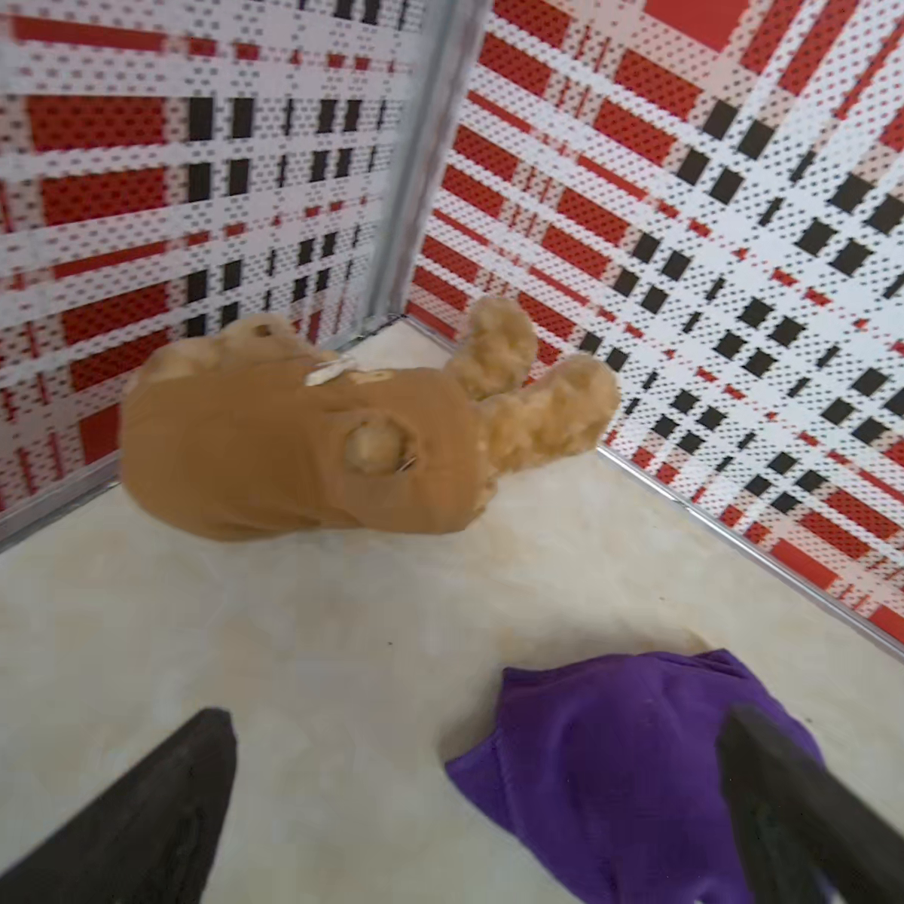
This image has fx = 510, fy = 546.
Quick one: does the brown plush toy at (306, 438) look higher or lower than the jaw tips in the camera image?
In the camera image, the brown plush toy at (306, 438) appears higher than the jaw tips.
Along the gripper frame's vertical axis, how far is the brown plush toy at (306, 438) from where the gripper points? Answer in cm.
Move 2.8 cm down.
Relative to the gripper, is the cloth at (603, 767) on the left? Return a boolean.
false
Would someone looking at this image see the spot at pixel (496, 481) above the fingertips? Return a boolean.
True.
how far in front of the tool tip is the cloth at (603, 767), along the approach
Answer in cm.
About 9.4 cm.
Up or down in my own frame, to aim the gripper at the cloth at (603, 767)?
It's down.
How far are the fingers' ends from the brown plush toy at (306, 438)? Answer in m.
Around 0.197 m, I'd say.
